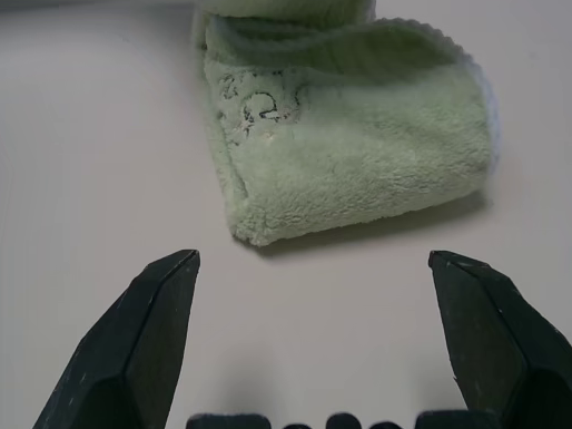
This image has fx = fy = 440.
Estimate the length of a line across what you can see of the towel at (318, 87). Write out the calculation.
True size ≈ 13.8 cm
Endpoints: (206, 113), (465, 54)
Size in pixels = √((465 - 206)² + (113 - 54)²) = 266 px
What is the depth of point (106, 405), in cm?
7.6
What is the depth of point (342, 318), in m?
0.20
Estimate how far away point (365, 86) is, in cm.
21.6
